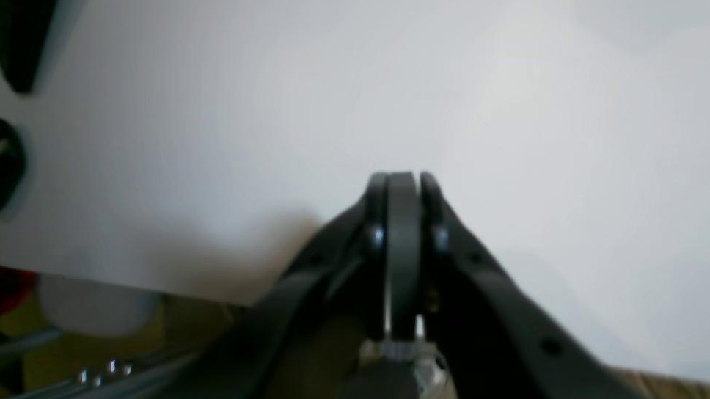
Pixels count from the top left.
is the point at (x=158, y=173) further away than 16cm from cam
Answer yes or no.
yes
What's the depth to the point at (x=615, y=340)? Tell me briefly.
Close to 16cm.
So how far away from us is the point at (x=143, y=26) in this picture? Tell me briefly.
Maybe 31cm.
